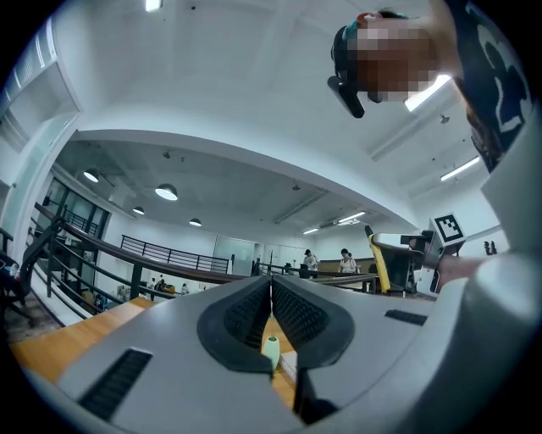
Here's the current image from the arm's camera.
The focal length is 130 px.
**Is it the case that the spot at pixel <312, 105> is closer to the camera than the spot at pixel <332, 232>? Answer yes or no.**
yes

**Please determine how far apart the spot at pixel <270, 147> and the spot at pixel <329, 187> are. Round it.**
about 93 cm

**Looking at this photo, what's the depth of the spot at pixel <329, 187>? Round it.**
about 161 cm

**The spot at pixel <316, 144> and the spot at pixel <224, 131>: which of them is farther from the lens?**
the spot at pixel <316, 144>

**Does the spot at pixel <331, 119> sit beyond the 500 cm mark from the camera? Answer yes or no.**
no

